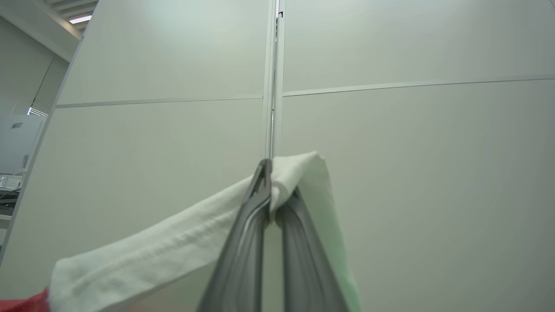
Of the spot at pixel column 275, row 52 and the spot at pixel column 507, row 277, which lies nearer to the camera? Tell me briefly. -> The spot at pixel column 507, row 277 is in front.
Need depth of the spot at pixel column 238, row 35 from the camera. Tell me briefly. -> It's 93.6 cm away.
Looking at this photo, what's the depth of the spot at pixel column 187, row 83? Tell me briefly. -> 89.1 cm from the camera.
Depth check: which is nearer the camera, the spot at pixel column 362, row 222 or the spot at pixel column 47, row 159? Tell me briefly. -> The spot at pixel column 362, row 222, it seems.
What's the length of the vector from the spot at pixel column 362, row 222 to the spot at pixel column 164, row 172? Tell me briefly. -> Approximately 68.7 cm.
